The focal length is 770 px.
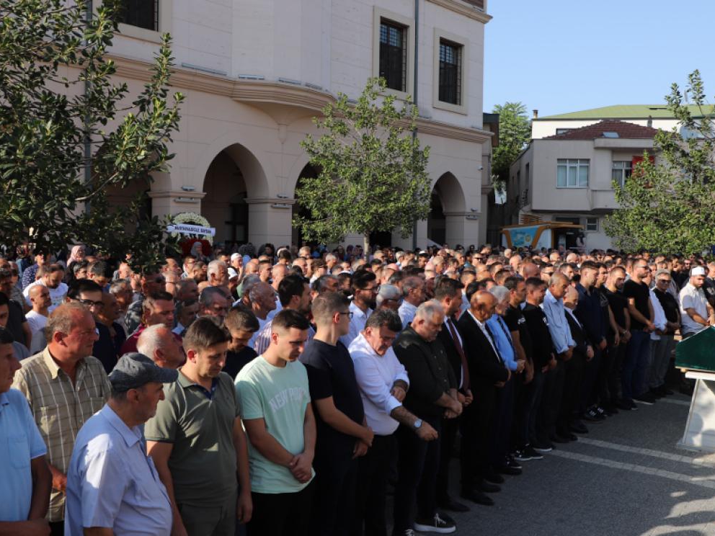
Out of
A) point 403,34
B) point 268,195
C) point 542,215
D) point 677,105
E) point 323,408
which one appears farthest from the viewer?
point 542,215

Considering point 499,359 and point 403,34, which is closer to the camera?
point 499,359

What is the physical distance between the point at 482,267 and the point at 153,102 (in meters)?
6.90

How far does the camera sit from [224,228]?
26.0 m

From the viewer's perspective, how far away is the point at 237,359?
515cm

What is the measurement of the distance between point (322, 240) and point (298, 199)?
2.54m

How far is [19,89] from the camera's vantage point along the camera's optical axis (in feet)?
18.1

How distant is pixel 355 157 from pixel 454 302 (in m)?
14.0

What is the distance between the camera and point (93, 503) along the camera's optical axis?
3313 millimetres

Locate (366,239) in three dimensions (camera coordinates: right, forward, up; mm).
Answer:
(248, 20845, 774)

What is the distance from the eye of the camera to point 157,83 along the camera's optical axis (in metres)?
5.89

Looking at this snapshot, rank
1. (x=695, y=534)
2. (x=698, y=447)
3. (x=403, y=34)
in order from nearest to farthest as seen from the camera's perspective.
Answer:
(x=695, y=534), (x=698, y=447), (x=403, y=34)

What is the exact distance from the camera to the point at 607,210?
44211 millimetres

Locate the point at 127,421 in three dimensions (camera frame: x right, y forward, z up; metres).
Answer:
(-1.03, 3.48, -0.69)

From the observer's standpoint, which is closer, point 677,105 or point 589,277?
point 589,277

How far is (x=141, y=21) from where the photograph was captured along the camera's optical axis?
63.3 feet

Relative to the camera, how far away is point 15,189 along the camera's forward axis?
4675 mm

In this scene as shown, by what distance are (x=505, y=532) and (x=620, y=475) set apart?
2.10 meters

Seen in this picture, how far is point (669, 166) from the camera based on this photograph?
46.0ft

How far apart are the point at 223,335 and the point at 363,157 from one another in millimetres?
16640

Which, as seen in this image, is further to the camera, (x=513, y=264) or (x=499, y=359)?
(x=513, y=264)

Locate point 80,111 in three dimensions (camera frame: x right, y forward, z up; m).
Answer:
(-2.09, 5.84, 1.18)

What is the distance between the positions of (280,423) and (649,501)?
4.15 meters
